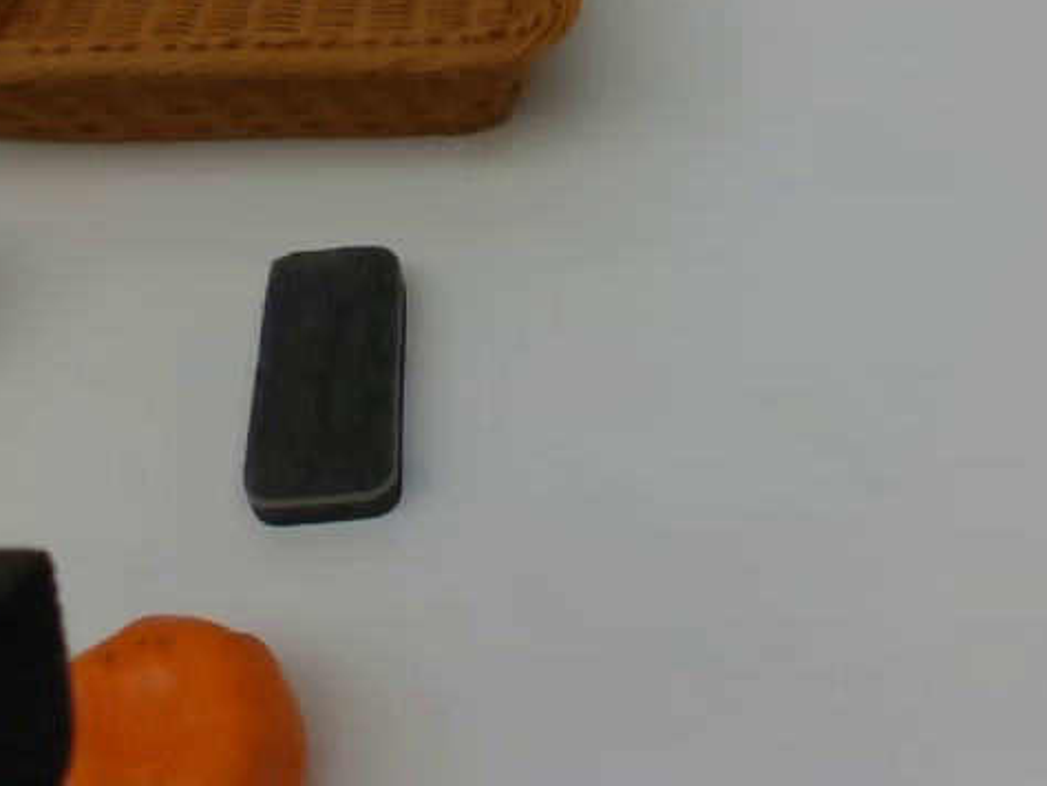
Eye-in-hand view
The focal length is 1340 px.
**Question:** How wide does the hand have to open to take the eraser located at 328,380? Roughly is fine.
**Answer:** ~2 inches

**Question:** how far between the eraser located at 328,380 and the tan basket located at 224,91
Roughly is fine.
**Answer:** ~5 inches

